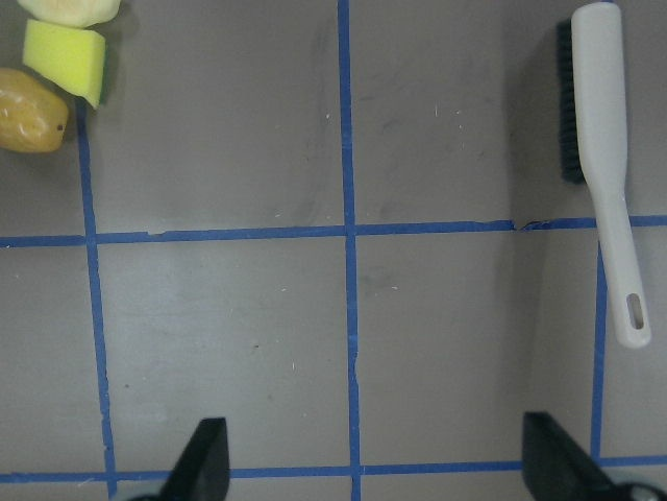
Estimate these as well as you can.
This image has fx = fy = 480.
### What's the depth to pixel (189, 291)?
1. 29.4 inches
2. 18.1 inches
2

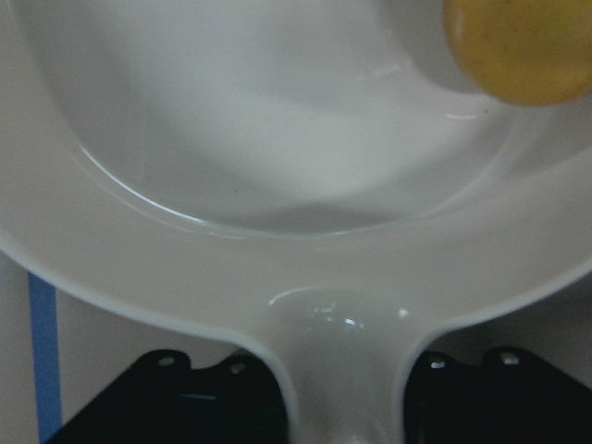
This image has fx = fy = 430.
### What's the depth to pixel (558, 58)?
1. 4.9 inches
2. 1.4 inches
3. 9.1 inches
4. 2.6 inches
1

